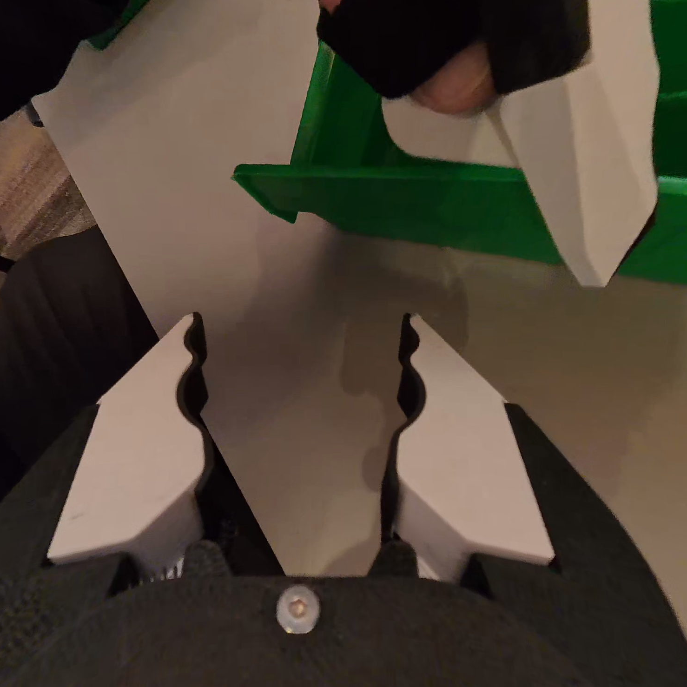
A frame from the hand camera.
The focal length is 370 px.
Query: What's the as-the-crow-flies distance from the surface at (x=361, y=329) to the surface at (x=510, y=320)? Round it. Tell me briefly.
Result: Best guess: 7 cm.
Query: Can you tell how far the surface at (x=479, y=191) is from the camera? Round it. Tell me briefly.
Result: That's 12 cm.
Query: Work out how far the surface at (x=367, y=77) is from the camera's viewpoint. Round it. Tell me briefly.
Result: About 9 cm.
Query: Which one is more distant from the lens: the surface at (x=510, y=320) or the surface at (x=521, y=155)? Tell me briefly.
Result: The surface at (x=510, y=320) is further away.
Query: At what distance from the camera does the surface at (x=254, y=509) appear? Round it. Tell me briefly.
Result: Maybe 21 cm.
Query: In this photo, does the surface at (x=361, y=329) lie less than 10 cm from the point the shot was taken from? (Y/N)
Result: N
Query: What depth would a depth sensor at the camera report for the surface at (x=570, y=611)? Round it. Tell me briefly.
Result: Roughly 6 cm from the viewpoint.
